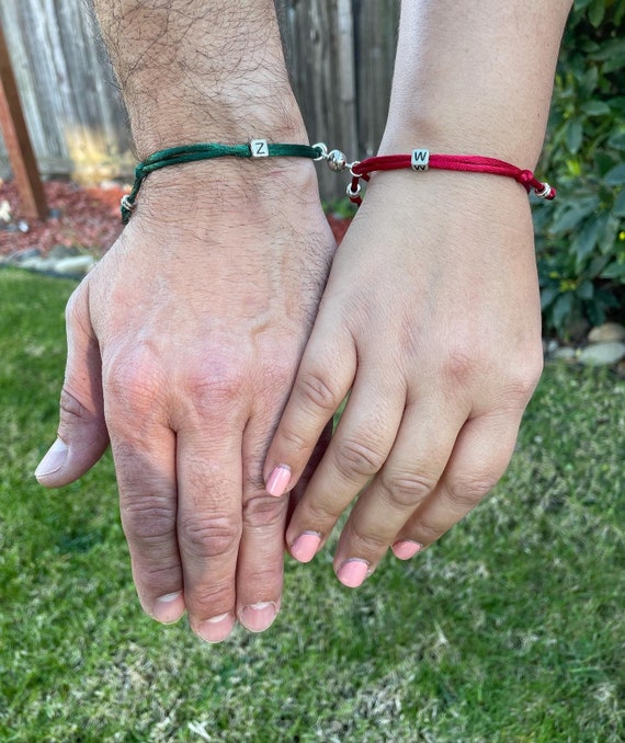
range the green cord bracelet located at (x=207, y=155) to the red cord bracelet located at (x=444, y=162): 89 millimeters
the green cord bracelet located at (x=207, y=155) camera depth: 384 millimeters
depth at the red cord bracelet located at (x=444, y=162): 375 millimeters
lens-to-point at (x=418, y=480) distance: 377 millimeters
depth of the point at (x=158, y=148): 394 millimeters
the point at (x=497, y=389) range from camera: 368 millimeters
